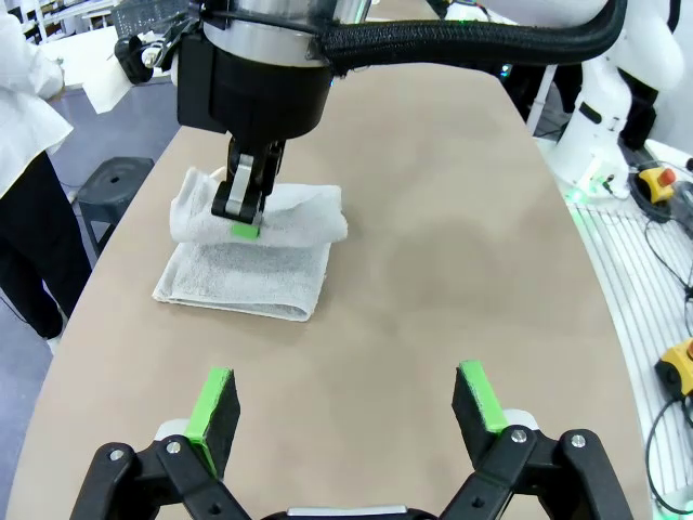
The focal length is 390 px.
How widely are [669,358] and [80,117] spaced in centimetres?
345.9

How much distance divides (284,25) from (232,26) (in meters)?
0.028

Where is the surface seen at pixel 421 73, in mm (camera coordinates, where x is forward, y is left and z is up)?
(754, -161, 411)

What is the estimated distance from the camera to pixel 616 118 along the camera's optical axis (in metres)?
0.611

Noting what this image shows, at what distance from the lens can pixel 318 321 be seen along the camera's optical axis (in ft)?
1.199

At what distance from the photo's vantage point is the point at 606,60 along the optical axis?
0.571 meters

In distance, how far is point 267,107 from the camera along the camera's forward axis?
7.98 inches

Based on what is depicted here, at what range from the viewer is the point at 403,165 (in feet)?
1.740

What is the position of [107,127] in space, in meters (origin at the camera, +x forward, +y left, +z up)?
(2.263, 1.657, 0.971)

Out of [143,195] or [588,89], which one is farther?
[588,89]

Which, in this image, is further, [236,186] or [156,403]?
[156,403]

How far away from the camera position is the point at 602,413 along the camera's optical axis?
0.307 m

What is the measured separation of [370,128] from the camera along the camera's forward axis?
59.0 cm

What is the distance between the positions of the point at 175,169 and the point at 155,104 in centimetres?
248.8

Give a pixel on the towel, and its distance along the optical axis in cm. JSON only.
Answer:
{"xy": [244, 276], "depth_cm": 39.2}

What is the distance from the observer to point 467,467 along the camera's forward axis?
0.280 meters

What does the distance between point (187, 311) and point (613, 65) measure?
831mm

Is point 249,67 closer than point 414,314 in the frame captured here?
Yes
